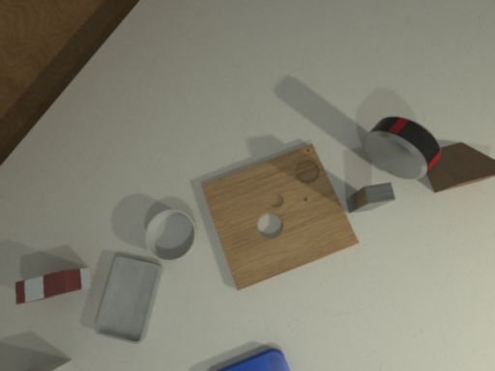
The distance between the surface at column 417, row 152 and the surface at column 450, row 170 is 3.1 inches.
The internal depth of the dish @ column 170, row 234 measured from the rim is 0.9 inches.
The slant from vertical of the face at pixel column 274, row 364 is 90 deg.
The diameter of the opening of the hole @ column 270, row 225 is 1.4 inches.
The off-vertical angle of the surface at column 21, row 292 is 90 deg.
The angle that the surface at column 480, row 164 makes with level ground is 42 deg.
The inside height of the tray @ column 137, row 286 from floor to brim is 0.4 inches.
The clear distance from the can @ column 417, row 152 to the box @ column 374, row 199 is 1.7 inches.
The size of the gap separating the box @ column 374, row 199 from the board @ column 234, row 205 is 0.3 inches.
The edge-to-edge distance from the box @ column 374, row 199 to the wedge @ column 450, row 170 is 3.5 inches.
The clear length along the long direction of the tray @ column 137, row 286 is 3.7 inches.
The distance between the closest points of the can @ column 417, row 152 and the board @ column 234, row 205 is 2.4 inches.
